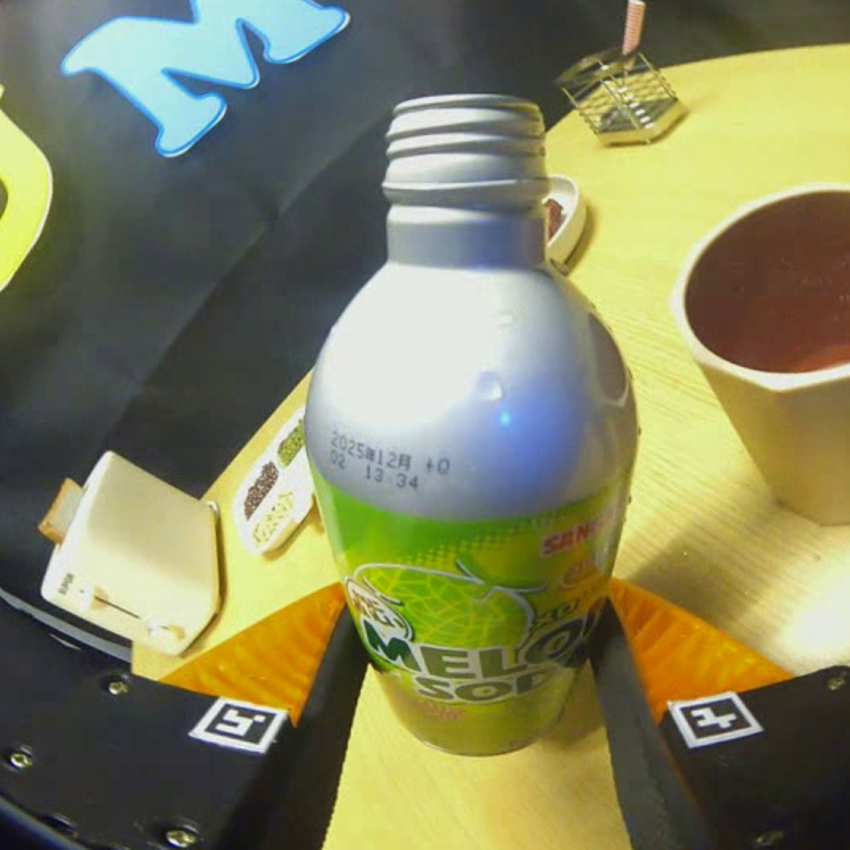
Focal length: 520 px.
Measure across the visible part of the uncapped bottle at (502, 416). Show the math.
Actual size ≈ 5.6 cm
Endpoints: (309, 458), (632, 389)
Size in pixels = √((632 − 309)² + (458 − 389)²) = 330 px
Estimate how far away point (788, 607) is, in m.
0.146
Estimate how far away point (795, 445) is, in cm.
12.2
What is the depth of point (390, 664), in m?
0.106
